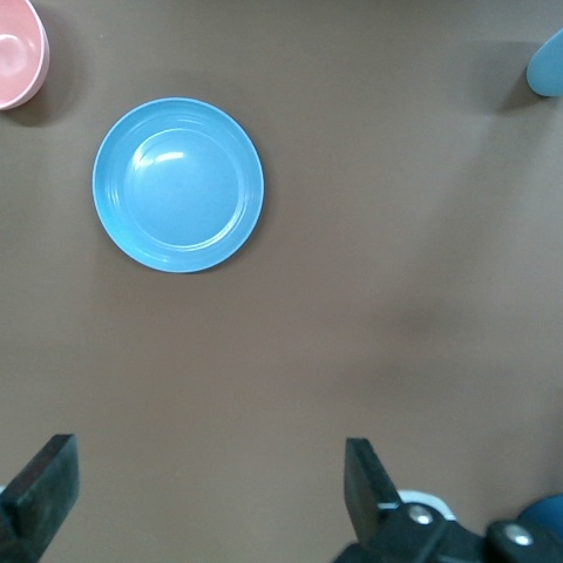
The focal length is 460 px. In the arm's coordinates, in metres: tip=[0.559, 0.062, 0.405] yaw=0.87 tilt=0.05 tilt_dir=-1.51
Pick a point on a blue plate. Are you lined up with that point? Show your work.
Blue plate: at (178, 175)
Where the gripper would land: (244, 283)
Offset right in the picture ~ -0.077 m
Offset up in the picture ~ 0.131 m
Picture right, in the arm's axes = (cos(yaw), sin(yaw)) = (cos(0.87), sin(0.87)) = (0.645, 0.764)
Picture up, in the arm's axes = (-sin(yaw), cos(yaw)) = (-0.764, 0.645)
Move = offset right * picture right + offset up * picture up = -0.077 * (0.645, 0.764) + 0.131 * (-0.764, 0.645) = (-0.150, 0.026) m
Target = tip + move = (0.559, 0.062) + (-0.150, 0.026) = (0.409, 0.088) m
Length of the move = sqrt((-0.150)**2 + 0.026**2) = 0.152 m
Lined up (within 0.02 m)? 0.152 >= 0.02, so no
